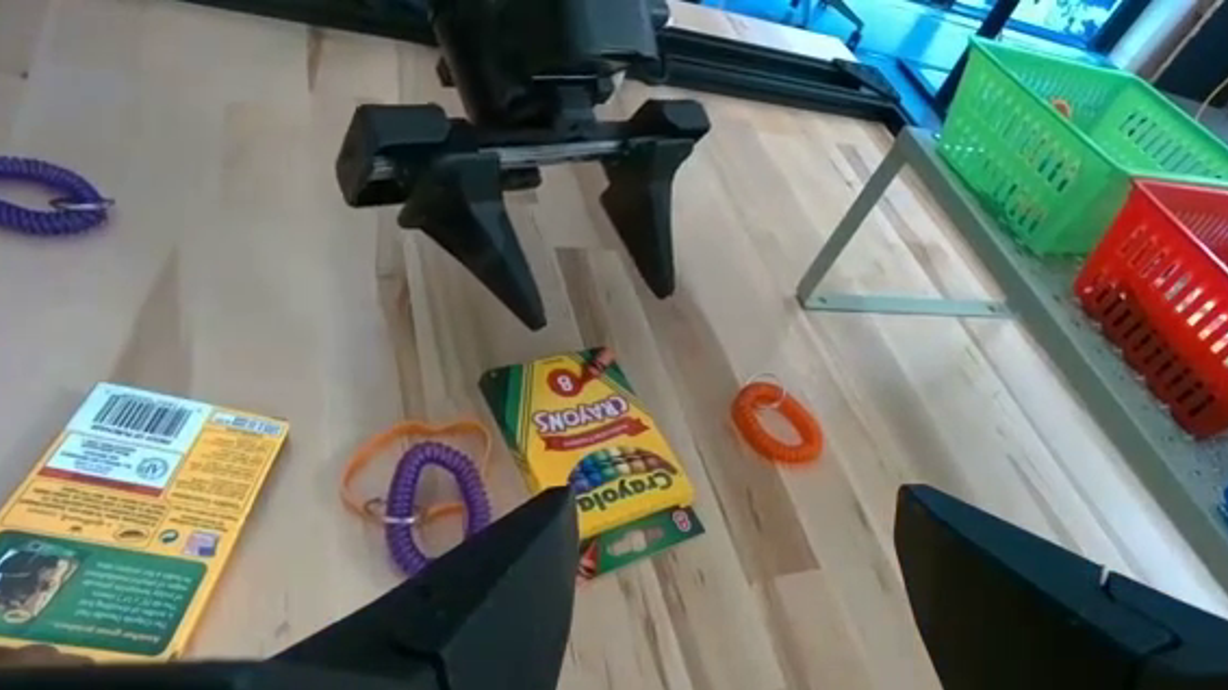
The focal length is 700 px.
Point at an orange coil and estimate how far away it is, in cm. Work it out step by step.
Location: (764, 393)
Endpoints: (742, 390), (812, 461)
Apparent span = √((812 - 742)² + (461 - 390)²) = 100 px
Physical span ≈ 5.6 cm
Depth = focal length · physical span / apparent span = 700 · 5.6 / 100 = 39.2 cm
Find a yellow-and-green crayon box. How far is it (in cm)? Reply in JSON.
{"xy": [576, 424], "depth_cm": 34.1}
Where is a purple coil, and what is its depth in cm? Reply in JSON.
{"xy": [79, 205], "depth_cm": 31.8}
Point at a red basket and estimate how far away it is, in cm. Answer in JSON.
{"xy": [1222, 361], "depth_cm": 27.1}
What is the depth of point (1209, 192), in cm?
31.8
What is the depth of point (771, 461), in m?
0.385
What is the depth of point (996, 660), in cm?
7.9
